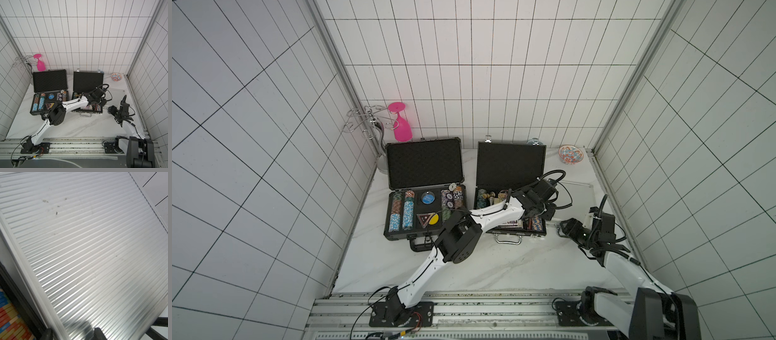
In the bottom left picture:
The gripper-frame move from the fingertips to the small silver case located at (86, 252) is 0.02 m right, 0.05 m up and 0.04 m forward.
